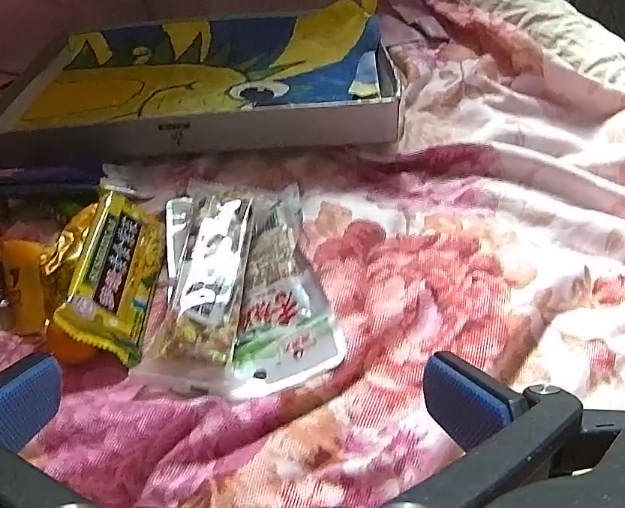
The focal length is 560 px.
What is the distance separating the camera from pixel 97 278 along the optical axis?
0.976 ft

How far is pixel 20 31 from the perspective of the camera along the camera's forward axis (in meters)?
0.567

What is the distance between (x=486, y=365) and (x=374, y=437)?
0.068m

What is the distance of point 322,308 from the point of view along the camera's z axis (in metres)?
0.314

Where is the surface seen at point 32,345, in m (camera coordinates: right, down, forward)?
(-0.161, 0.056, 0.295)

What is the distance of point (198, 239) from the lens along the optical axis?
0.324 m

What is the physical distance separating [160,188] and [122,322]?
0.135 m

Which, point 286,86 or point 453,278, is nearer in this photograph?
point 453,278

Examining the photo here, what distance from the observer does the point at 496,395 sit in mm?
105

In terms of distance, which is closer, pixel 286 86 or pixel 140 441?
pixel 140 441

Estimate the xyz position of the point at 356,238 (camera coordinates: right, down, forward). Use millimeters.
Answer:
(28, -10, 364)

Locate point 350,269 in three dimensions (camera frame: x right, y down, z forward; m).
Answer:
(0.023, 0.010, 0.349)

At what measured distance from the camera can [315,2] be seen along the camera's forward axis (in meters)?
0.645

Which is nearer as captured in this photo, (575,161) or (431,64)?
(575,161)

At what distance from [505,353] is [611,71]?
0.319 metres

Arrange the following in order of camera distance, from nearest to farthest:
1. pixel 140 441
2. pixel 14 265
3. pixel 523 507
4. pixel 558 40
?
1. pixel 523 507
2. pixel 140 441
3. pixel 14 265
4. pixel 558 40

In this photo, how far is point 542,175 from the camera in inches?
16.11

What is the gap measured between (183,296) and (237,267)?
38mm

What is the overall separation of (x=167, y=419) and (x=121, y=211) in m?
0.140

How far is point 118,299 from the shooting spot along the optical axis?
304 millimetres

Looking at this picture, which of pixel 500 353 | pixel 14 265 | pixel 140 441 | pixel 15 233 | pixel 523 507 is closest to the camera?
pixel 523 507

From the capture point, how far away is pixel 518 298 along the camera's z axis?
1.021ft

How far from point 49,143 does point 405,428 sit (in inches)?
13.27
